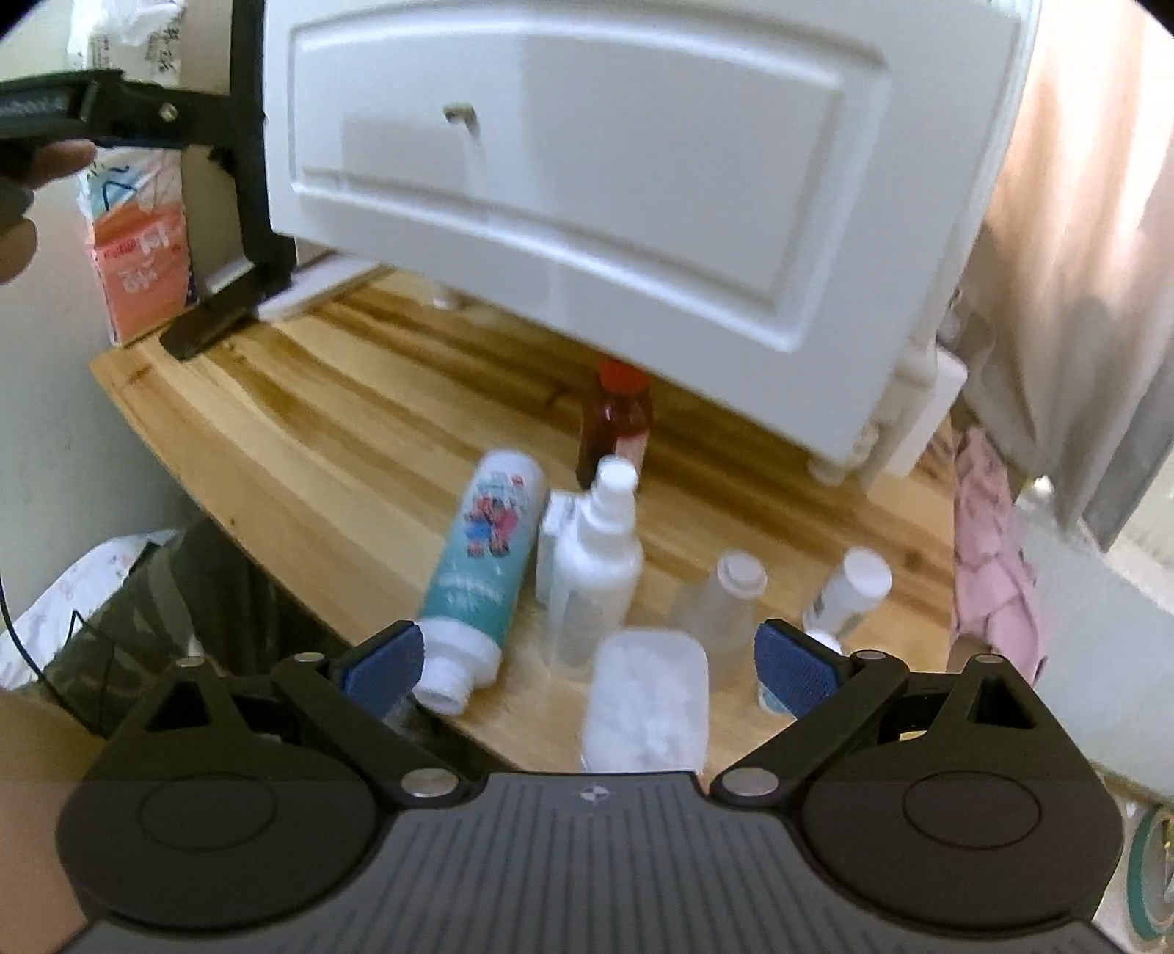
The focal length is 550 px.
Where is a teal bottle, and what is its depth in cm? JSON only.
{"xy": [481, 566], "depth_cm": 27.0}
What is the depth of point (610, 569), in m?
0.220
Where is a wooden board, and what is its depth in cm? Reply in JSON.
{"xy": [294, 426], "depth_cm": 38.7}
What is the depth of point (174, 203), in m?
0.408
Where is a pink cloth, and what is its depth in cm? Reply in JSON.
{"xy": [991, 551], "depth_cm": 54.0}
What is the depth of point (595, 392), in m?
0.341
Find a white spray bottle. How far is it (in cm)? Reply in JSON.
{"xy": [599, 566], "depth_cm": 21.9}
